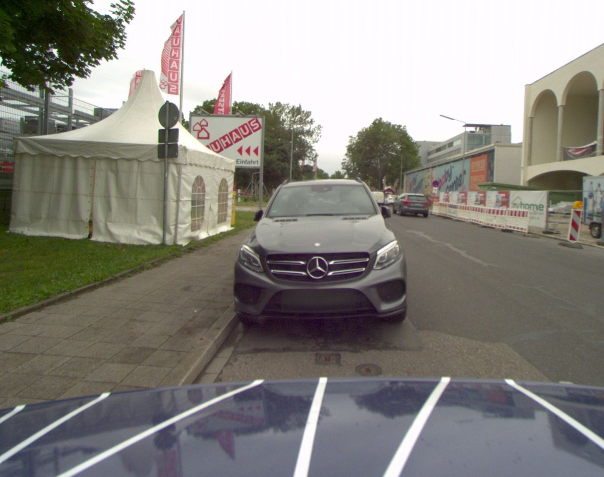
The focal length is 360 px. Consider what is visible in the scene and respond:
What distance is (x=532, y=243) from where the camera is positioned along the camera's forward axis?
512 inches

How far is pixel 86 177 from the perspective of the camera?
8.66 m

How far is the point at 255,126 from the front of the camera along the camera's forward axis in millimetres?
19767

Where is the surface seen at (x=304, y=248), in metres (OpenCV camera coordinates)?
(0.05, 0.09, 3.87)

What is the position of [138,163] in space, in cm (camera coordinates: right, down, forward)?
(-370, -174, 836)

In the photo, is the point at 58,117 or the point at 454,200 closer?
the point at 58,117

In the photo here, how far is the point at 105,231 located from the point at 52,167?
2021 millimetres

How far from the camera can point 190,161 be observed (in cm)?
882

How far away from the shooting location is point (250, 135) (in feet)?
65.3

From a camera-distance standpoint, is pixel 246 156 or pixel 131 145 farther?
pixel 246 156

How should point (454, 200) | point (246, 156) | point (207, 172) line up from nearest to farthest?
point (207, 172)
point (246, 156)
point (454, 200)

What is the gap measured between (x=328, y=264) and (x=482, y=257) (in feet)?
23.2

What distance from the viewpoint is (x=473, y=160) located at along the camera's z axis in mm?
43194

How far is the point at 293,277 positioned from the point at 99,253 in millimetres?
5897

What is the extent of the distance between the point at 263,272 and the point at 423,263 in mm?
5607

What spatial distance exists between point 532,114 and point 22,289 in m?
36.1

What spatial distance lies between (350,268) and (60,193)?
8092 mm

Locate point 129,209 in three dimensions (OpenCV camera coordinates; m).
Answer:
(-3.93, -0.70, 8.59)

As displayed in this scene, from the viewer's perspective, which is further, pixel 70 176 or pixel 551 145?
pixel 551 145

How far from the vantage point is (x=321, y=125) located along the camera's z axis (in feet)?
224

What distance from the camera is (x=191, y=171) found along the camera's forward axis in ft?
29.3

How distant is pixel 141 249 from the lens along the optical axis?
8.44 metres

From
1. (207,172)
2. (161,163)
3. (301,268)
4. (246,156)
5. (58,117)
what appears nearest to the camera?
(301,268)
